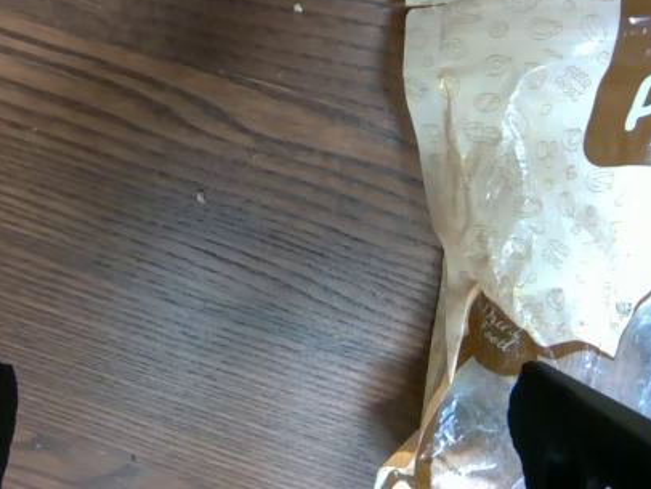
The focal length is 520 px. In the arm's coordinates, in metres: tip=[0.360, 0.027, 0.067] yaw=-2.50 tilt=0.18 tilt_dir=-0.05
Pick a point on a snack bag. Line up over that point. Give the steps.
Snack bag: pixel (587, 26)
Spot straight below the gripper: (285, 229)
Error right in the image ≈ 0.066 m
Error up in the image ≈ 0.062 m
Image right, in the arm's axes = (cos(yaw), sin(yaw)) = (cos(-2.50), sin(-2.50)) = (-0.801, -0.598)
Image up, in the arm's axes = (-sin(yaw), cos(yaw)) = (0.598, -0.801)
Move = error right · image right + error up · image up = 0.066 · (-0.801, -0.598) + 0.062 · (0.598, -0.801) = (-0.016, -0.089) m
Target = tip + move = (0.360, 0.027) + (-0.016, -0.089) = (0.344, -0.062) m
Length of the move = √((-0.016)² + (-0.089)²) = 0.090 m
Lined up before the move (within 0.02 m)? 0.090 ≥ 0.02, so no
